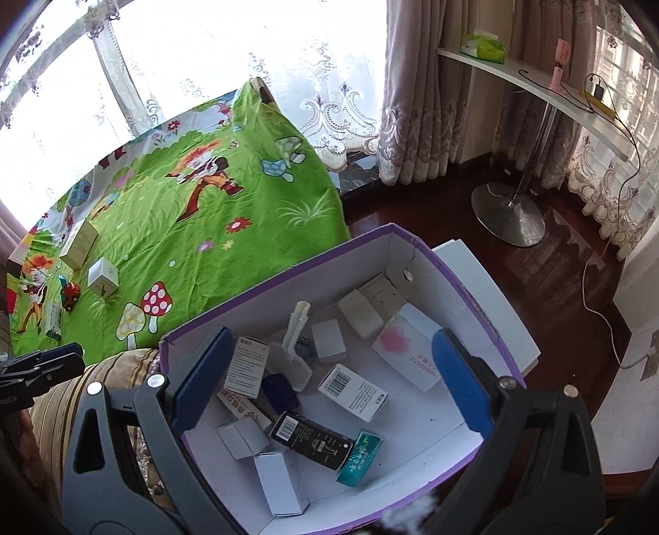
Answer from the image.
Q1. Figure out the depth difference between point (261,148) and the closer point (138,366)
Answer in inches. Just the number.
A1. 7.6

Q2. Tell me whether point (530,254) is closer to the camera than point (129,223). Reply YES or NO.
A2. NO

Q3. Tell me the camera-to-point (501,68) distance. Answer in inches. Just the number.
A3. 18.4

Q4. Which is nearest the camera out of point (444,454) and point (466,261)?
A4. point (444,454)

